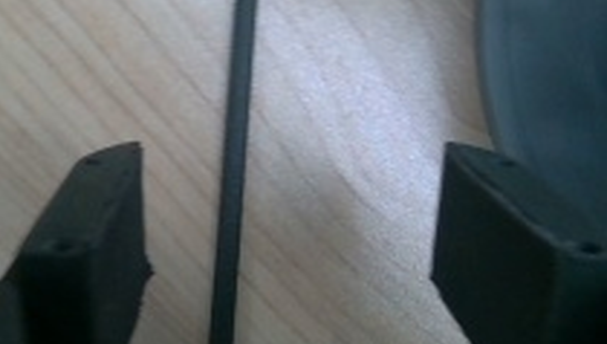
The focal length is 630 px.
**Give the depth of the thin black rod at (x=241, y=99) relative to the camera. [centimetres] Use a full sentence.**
The distance from the camera to the thin black rod at (x=241, y=99) is 13.9 cm.

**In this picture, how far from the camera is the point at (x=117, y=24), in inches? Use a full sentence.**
From the viewpoint of this photo, the point at (x=117, y=24) is 5.4 in away.

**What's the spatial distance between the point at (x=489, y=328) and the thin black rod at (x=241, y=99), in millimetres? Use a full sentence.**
The thin black rod at (x=241, y=99) lies at a distance from the point at (x=489, y=328) of about 74 mm.

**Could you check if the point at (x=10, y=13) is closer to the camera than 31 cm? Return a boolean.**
true

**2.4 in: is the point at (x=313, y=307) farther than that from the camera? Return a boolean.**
true

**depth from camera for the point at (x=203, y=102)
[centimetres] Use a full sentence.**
The camera sees the point at (x=203, y=102) at a depth of 13.8 cm.

